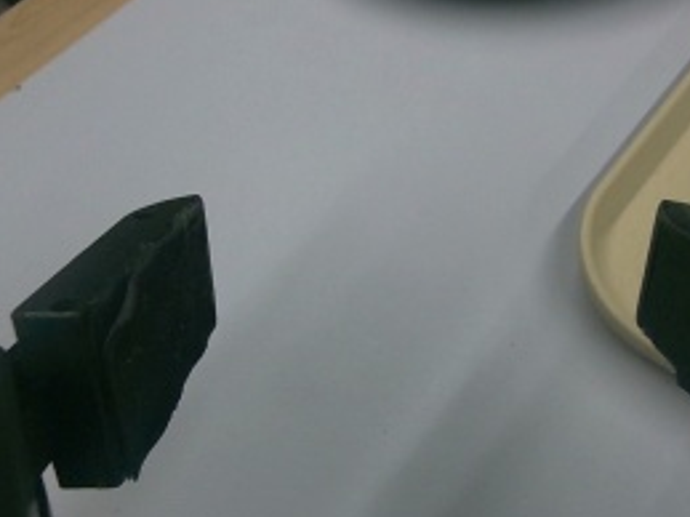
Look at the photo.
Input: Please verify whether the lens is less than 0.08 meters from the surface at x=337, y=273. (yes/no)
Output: No
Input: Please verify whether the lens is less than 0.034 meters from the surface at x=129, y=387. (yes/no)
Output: No
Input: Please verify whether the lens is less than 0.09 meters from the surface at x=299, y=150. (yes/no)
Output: No
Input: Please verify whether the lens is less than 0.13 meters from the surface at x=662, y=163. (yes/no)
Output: No
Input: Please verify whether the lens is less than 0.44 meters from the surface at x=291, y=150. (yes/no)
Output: Yes
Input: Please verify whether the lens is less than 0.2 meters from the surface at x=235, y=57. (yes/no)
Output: No
